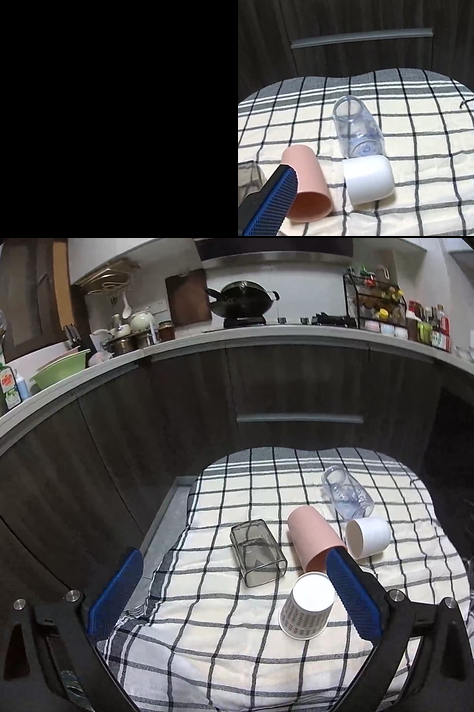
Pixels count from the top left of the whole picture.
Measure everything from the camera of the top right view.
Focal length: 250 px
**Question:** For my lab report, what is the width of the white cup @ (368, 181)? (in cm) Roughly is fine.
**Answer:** Approx. 6 cm.

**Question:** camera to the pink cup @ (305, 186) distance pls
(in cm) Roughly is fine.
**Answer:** Approx. 29 cm.

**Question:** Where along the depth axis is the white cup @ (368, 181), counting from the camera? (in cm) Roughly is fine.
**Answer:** Approx. 31 cm.

